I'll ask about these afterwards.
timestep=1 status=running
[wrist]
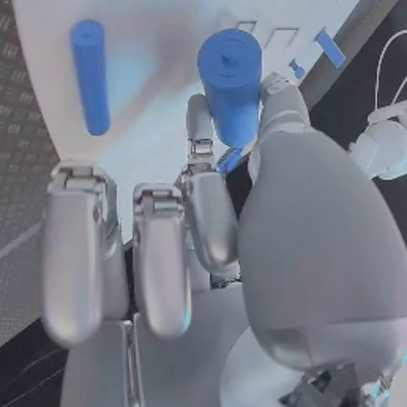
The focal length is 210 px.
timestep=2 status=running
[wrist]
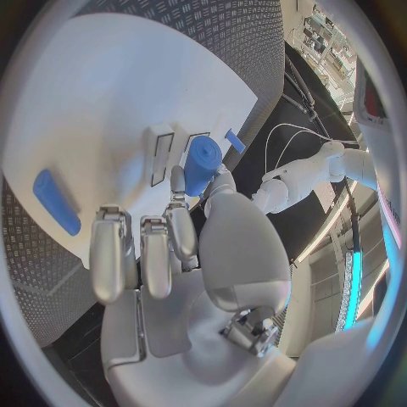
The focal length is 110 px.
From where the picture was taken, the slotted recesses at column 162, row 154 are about 10.5 centimeters away.
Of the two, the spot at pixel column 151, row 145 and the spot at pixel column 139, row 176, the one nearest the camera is the spot at pixel column 151, row 145.
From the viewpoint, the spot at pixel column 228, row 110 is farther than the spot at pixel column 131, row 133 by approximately 9.2 centimeters.
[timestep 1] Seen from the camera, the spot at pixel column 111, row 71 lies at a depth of 10.2 centimeters.
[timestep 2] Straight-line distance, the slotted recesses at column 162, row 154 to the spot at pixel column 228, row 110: 13.8 centimeters.
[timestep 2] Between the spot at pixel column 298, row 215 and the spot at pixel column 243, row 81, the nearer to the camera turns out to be the spot at pixel column 243, row 81.
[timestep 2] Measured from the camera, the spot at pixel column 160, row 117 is 8.7 centimeters away.
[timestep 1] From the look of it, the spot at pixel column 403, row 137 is 25.7 centimeters from the camera.
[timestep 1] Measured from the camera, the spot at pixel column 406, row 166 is 27.4 centimeters away.
